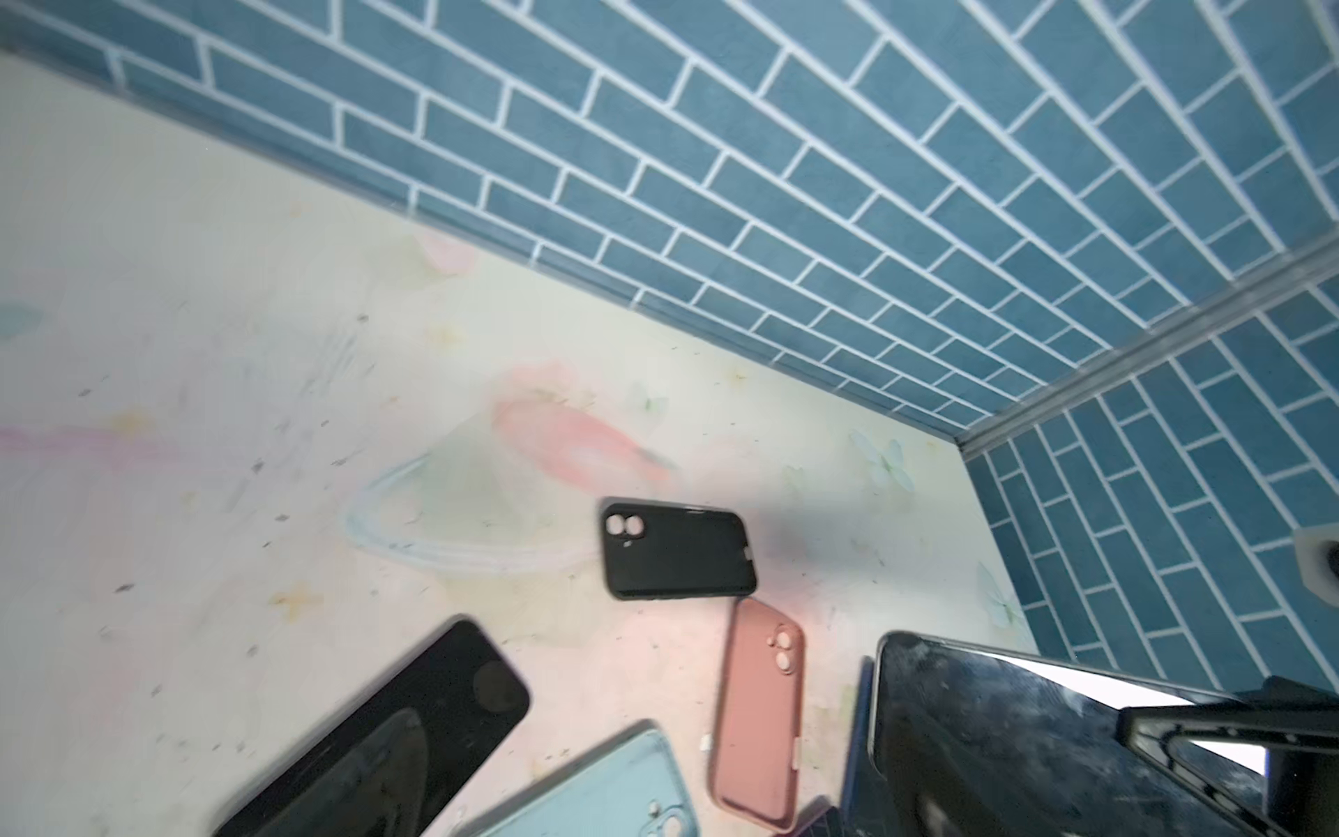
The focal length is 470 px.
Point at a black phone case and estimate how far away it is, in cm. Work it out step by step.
Location: (677, 552)
Endpoints: (676, 504), (679, 598)
Size in pixels = sqrt((679 - 676)^2 + (598 - 504)^2) = 94 px
Actual size ≈ 7.7 cm
Distance = focal length * actual size / size in pixels = 470 * 7.7 / 94 = 38.5 cm
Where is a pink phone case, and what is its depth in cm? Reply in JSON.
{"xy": [757, 699], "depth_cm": 38.6}
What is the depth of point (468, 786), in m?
0.270
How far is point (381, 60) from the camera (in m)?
0.371
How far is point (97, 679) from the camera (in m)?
0.221
